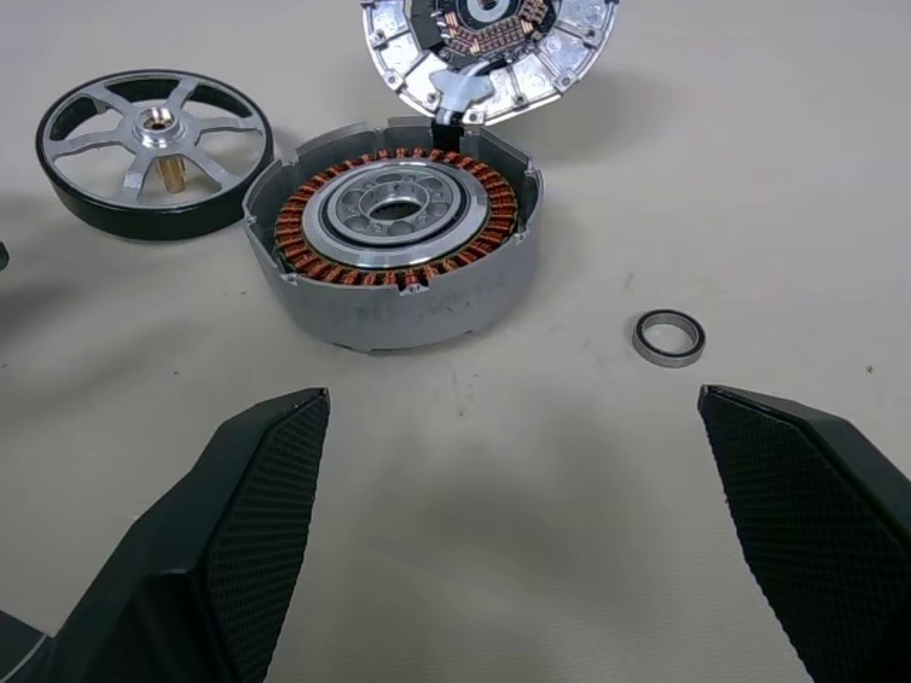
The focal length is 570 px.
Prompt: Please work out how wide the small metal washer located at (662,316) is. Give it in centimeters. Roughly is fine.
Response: The small metal washer located at (662,316): about 2 centimeters.

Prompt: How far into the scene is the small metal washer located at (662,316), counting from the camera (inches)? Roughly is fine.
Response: Depth: 7 inches.

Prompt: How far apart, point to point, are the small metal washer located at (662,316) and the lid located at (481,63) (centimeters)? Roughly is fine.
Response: Roughly 11 centimeters.

